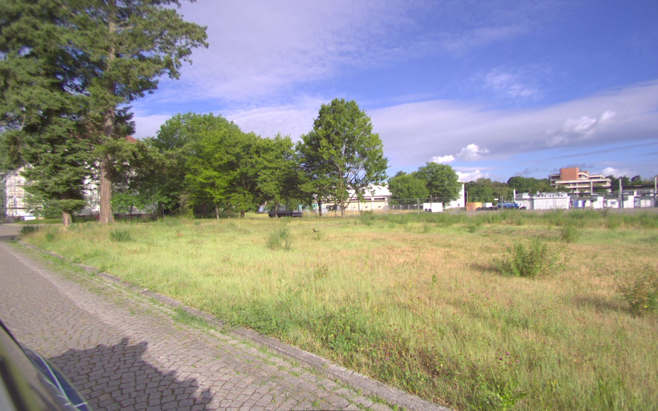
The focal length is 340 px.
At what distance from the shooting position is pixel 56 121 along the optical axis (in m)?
25.6

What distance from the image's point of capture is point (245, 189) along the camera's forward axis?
1805 inches

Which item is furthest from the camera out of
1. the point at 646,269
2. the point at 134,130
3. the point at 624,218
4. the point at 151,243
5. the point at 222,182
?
the point at 222,182

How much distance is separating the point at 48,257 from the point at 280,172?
28442mm

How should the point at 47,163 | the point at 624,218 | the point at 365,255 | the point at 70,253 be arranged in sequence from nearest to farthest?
the point at 365,255, the point at 70,253, the point at 624,218, the point at 47,163

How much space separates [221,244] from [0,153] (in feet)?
77.6

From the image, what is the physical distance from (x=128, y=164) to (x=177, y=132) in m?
32.6

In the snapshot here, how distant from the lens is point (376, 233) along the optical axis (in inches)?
703

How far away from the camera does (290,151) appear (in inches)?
1556

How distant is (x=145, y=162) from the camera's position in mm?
26371

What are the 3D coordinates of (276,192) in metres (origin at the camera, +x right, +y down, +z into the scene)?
(-5.58, -1.39, 40.11)

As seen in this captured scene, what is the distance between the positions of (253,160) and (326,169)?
45.0 feet

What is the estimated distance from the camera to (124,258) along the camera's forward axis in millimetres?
10074

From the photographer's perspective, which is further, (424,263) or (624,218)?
(624,218)

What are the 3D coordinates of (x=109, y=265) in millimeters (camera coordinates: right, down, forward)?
(-5548, 1535, 8841)

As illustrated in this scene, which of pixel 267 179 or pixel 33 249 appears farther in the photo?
pixel 267 179

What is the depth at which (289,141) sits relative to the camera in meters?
41.8

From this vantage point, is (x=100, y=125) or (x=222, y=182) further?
(x=222, y=182)

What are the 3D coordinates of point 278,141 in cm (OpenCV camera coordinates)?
(-544, -733, 4083)

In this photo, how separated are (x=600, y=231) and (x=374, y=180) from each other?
17723mm

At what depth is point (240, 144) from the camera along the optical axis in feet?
133

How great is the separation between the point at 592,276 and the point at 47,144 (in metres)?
33.0

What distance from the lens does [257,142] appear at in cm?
4000
